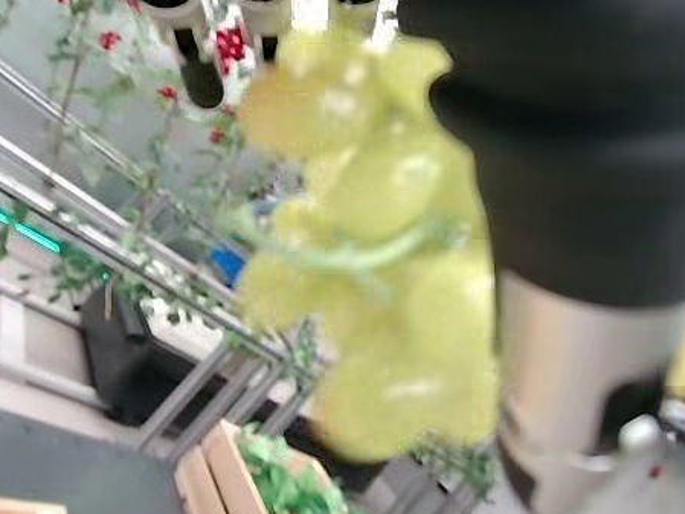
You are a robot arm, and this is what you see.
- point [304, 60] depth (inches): 4.9
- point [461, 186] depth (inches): 4.3
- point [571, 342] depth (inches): 3.0
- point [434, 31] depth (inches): 2.4
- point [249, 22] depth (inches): 5.0
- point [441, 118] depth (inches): 2.7
